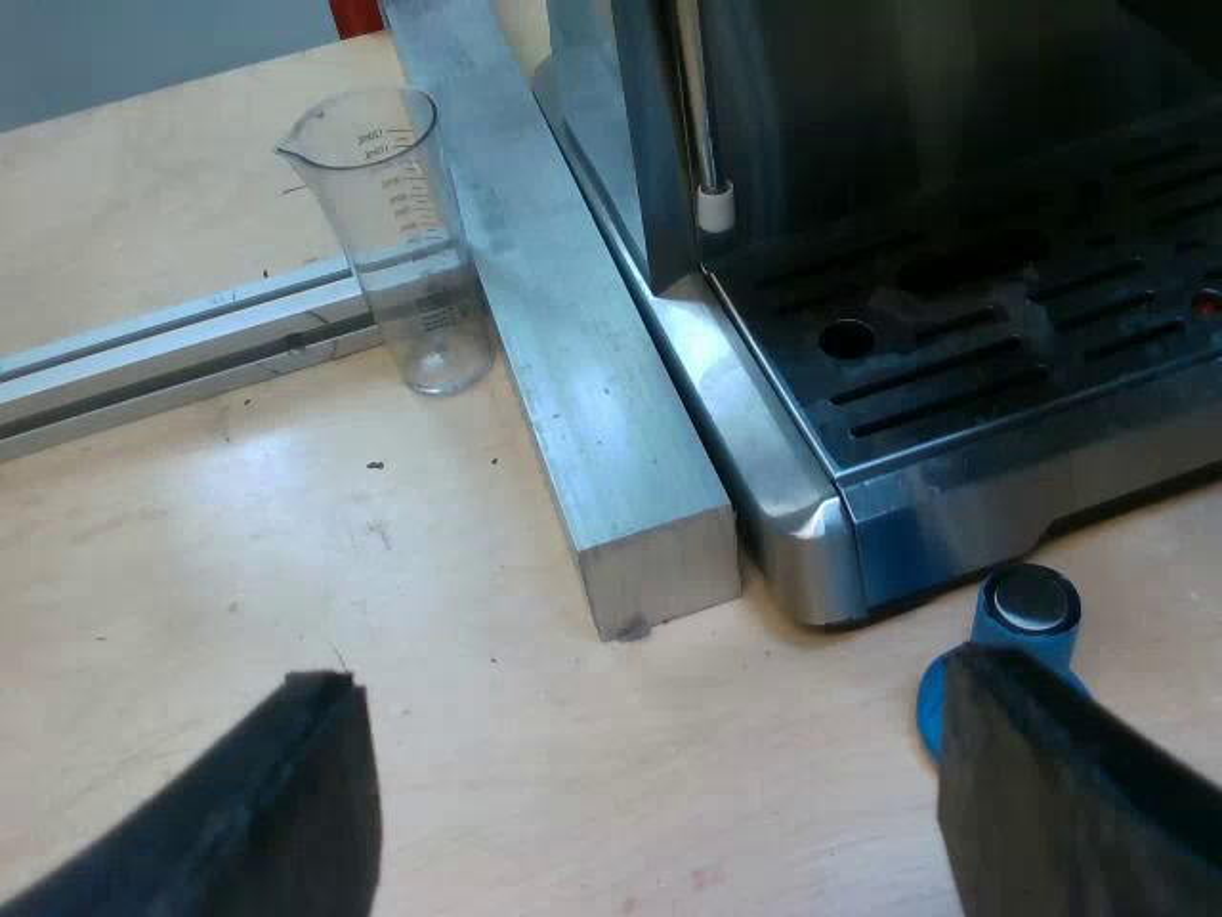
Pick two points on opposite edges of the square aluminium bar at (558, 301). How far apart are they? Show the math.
Real span ≈ 5.0 cm
Opposite edges: (495, 323), (622, 280)
Span in the image = sqrt((622 - 495)^2 + (323 - 280)^2) = 134 px
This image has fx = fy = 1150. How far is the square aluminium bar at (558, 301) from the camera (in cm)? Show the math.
Distance from the camera = focal length * real span / span in the image = 1150 * 5.0 / 134 = 42.9 cm
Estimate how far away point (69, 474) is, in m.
0.482
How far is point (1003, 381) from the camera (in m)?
0.369
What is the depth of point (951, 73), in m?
0.401
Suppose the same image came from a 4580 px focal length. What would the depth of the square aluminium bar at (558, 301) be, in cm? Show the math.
Distance from the camera = focal length * real span / span in the image = 4580 * 5.0 / 134 = 170.9 cm
